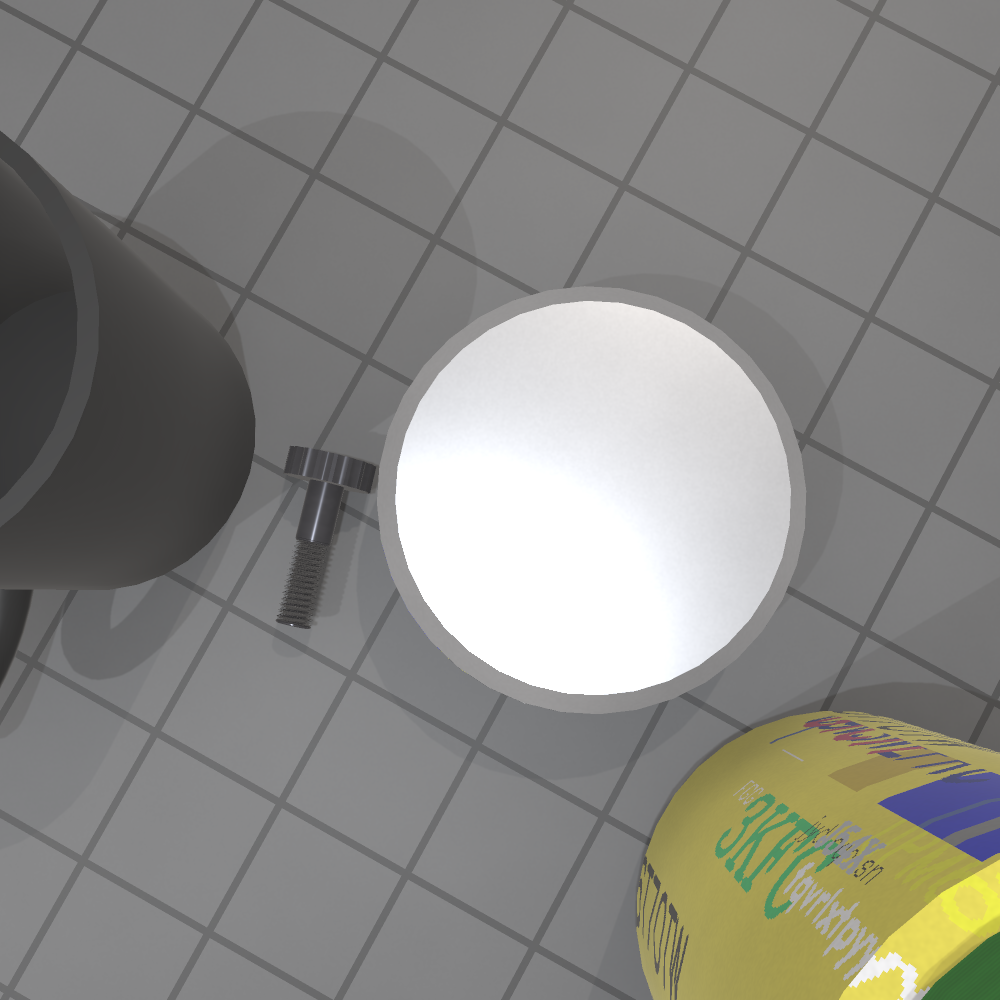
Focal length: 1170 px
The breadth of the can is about 8.4 cm.
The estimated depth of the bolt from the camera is 24.9 cm.
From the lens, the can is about 22.7 cm away.
